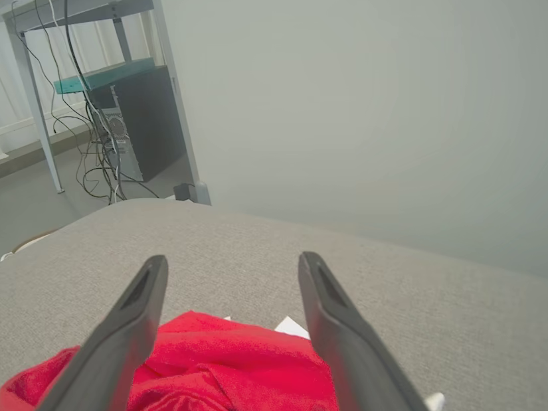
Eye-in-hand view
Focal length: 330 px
From the camera's point of view, which is nearer: point (113, 409) or the garment at (214, 387)? Answer: The nearer one is point (113, 409).
From the camera's point of view, which is nearer: point (521, 94) or point (343, 153)? Answer: The nearer one is point (521, 94).
From the camera's point of view, which is nearer: point (376, 382) or point (12, 88)? Answer: The nearer one is point (376, 382).
From the camera's point of view, which is nearer: point (501, 135) or point (86, 269)? Answer: The nearer one is point (86, 269).
